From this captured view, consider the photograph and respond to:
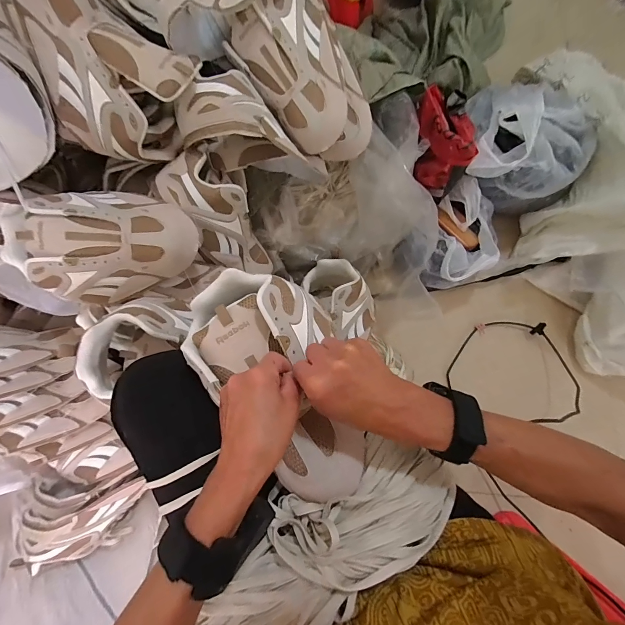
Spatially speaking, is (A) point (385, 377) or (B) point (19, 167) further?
(B) point (19, 167)

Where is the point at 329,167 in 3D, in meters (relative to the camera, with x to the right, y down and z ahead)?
(0.035, -0.287, 0.647)

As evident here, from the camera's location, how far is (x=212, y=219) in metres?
0.501

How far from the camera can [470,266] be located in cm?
65.6

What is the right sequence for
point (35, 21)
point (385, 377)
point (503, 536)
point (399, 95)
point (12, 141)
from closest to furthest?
point (385, 377) → point (503, 536) → point (35, 21) → point (12, 141) → point (399, 95)

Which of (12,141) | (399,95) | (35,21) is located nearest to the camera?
(35,21)

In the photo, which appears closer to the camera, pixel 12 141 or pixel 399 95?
pixel 12 141

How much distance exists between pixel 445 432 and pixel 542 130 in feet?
2.146

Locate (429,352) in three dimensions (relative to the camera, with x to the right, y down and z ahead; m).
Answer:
(0.280, 0.096, 0.775)

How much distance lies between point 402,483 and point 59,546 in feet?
1.784

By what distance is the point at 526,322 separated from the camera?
0.734 metres

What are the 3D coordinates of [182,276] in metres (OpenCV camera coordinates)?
(-0.209, -0.058, 0.525)

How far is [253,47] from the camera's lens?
0.478 metres

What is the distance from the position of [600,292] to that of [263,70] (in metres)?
0.735

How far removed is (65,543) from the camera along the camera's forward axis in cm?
50.2

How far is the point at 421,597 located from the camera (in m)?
0.284

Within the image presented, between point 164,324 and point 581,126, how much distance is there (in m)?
0.843

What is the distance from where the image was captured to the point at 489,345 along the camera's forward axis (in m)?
0.736

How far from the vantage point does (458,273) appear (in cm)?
67.4

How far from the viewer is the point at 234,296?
0.377 m

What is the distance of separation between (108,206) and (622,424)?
3.446 ft

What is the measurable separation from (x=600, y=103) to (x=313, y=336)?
80.6 cm

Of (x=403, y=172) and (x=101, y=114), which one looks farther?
(x=403, y=172)
